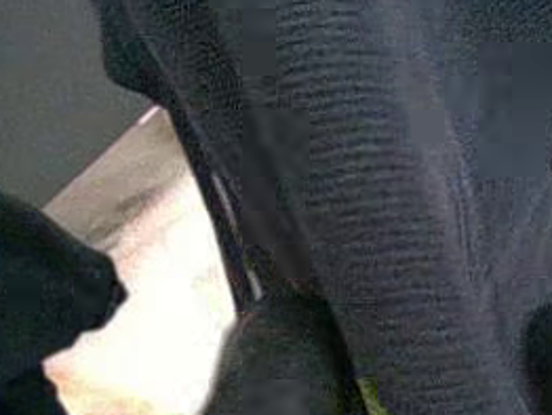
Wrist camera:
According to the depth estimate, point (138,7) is 8.7 centimetres from the camera.
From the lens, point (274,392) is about 6.9 centimetres away.
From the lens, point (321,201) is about 6.9 centimetres away.
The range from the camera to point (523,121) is 9.9 centimetres.
